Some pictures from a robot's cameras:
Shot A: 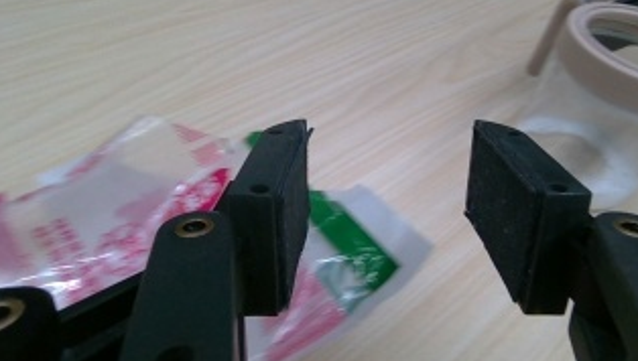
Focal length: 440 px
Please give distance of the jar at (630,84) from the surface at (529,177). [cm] ~15.0 cm.
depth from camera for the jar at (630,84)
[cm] ~18.3 cm.
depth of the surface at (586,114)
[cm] ~20.7 cm.
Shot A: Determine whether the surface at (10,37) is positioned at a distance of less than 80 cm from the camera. Yes.
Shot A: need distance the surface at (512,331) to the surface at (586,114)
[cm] ~11.2 cm.
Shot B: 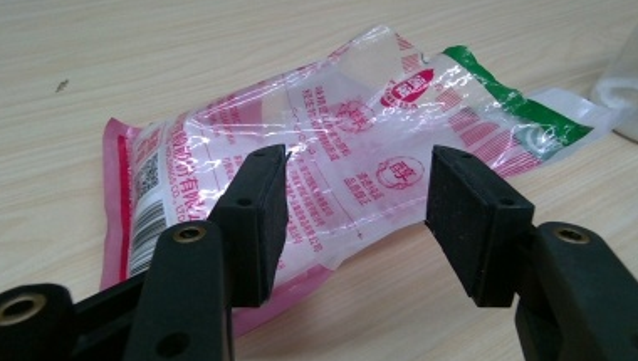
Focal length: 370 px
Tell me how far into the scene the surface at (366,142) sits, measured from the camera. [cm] ~17.4 cm.
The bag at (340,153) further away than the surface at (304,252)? Yes.
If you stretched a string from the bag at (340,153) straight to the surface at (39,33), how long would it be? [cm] ~32.6 cm.
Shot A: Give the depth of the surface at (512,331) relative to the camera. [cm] ~20.0 cm.
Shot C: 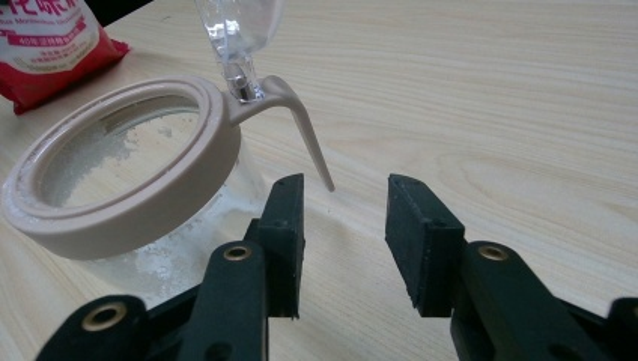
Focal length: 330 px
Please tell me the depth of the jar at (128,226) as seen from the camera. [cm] ~9.3 cm.
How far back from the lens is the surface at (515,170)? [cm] ~18.3 cm.
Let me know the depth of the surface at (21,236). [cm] ~23.2 cm.
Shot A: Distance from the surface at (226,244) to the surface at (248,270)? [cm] ~1.3 cm.
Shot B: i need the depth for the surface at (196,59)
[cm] ~30.5 cm.
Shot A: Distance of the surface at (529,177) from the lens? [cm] ~7.9 cm.
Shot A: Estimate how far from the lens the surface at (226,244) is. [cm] ~7.1 cm.
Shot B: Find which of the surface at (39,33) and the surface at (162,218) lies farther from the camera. The surface at (39,33).
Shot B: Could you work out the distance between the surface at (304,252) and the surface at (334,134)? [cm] ~6.6 cm.
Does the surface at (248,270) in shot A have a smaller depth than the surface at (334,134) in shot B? Yes.
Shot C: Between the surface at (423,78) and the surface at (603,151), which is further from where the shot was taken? The surface at (423,78).
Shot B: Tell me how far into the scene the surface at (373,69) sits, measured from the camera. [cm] ~18.6 cm.
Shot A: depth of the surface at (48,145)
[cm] ~26.4 cm.
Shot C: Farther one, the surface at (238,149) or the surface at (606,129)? The surface at (606,129).
